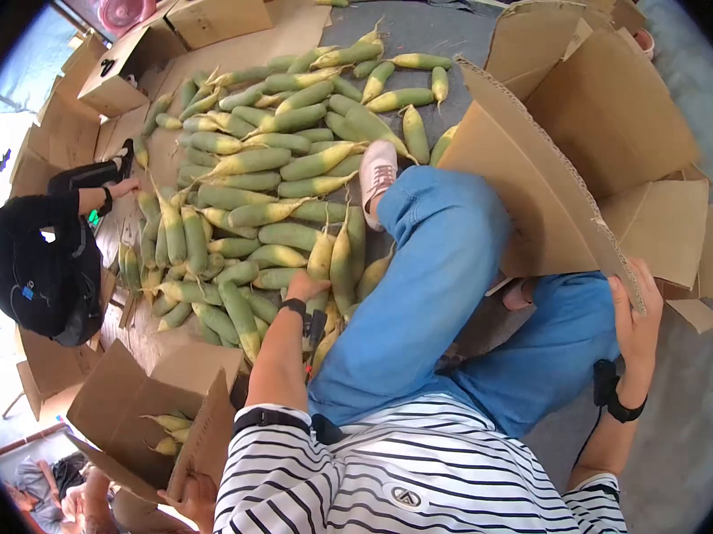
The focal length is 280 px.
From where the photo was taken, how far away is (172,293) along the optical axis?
632 millimetres

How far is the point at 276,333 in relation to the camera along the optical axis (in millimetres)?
393

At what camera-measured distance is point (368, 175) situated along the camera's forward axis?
65.4cm

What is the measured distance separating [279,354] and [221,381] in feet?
0.74

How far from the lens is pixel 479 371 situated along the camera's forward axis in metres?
0.40

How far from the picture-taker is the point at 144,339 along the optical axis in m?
0.77

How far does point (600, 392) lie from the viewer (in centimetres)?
22.3

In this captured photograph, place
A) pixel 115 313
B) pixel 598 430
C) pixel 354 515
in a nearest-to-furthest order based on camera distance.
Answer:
1. pixel 354 515
2. pixel 598 430
3. pixel 115 313

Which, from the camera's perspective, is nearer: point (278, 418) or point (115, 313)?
point (278, 418)

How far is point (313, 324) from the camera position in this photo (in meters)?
0.50

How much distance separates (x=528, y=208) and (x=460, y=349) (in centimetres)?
46.1

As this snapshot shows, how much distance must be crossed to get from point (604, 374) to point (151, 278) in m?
1.10

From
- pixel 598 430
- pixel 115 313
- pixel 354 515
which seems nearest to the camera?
pixel 354 515

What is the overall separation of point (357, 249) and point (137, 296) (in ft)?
2.78

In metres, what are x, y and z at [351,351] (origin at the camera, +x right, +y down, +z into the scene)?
(-0.007, 0.108, 0.338)

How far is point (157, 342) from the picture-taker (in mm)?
771

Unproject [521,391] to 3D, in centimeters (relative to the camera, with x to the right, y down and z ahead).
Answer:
(24.1, 18.0, 31.7)

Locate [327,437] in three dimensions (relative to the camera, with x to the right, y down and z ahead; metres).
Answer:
(-0.039, 0.217, 0.299)

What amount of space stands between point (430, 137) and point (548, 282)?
54.3 centimetres

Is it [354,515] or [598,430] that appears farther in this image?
[598,430]

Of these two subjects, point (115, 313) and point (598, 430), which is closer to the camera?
point (598, 430)

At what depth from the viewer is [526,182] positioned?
0.33m

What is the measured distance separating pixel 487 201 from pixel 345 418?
0.32m
